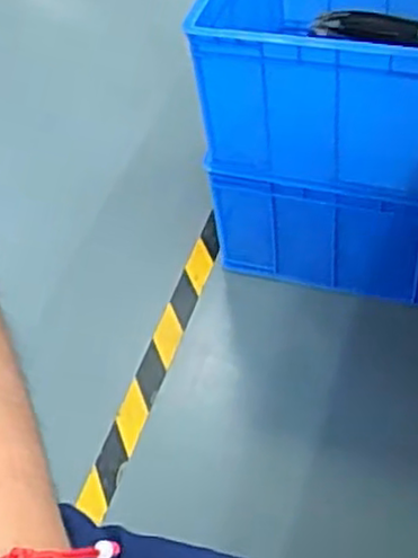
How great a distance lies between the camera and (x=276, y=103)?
1021 millimetres

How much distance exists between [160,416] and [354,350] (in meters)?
0.300

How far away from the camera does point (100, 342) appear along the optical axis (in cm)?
248.4

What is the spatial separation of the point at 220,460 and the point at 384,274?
379 mm

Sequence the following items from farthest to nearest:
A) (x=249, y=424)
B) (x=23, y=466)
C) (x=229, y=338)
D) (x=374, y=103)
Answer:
(x=229, y=338) → (x=249, y=424) → (x=374, y=103) → (x=23, y=466)

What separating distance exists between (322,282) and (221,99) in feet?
1.160

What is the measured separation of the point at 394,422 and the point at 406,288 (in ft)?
0.817

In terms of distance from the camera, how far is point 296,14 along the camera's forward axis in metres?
1.405

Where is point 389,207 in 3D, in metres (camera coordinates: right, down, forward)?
(0.254, -0.100, 1.087)

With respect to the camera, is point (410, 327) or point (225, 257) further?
point (225, 257)

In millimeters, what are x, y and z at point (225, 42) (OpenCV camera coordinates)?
(21, -294, 963)

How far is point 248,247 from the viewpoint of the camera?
4.134 ft

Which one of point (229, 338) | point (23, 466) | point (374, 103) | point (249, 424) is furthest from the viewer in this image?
point (229, 338)

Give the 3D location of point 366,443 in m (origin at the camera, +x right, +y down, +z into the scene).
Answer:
(0.204, 0.213, 1.004)

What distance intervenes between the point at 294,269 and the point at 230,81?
356 mm

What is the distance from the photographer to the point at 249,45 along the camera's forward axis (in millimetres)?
957

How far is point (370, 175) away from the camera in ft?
3.480

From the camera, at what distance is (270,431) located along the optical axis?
107.5 centimetres

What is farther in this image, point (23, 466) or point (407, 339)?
point (407, 339)

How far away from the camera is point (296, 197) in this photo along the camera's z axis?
1.128 metres

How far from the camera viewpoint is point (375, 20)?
1217 mm

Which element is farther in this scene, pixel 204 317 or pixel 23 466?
pixel 204 317

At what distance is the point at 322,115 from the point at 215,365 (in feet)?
1.377
